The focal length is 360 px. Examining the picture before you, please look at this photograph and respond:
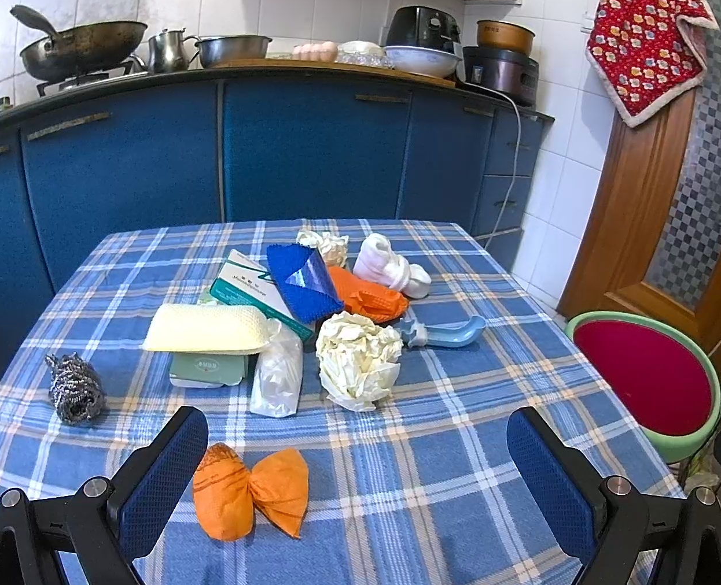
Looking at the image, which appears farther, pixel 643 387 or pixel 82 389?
pixel 643 387

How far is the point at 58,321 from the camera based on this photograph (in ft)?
0.918

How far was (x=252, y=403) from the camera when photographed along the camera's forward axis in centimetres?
22.5

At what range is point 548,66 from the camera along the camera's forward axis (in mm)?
1095

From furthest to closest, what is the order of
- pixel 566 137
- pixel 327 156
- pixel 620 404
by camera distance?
pixel 566 137, pixel 327 156, pixel 620 404

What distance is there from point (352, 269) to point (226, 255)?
6.18 inches

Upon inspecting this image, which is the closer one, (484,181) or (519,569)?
(519,569)

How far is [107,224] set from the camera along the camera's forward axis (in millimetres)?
523

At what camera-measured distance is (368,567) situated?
14.4 cm

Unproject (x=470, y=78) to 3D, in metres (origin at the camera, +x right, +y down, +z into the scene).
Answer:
(0.404, -0.797, 1.111)

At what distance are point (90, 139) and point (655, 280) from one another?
1.657m

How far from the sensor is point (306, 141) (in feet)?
2.286

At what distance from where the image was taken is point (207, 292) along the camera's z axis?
34.1 centimetres

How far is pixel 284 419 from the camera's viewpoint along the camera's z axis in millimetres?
226

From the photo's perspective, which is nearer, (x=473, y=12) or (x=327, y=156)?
(x=327, y=156)

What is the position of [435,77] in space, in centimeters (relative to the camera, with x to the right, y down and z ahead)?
(19.5, -56.4, 79.9)

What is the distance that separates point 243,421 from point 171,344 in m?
0.071

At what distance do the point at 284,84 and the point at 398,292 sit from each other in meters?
0.521

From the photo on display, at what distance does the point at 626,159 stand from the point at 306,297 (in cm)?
128.5

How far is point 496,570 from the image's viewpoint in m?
0.139

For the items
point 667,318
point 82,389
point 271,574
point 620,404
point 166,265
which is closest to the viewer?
point 271,574

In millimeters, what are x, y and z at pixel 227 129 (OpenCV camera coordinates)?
(-247, -306, 586)

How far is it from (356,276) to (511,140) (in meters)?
1.073
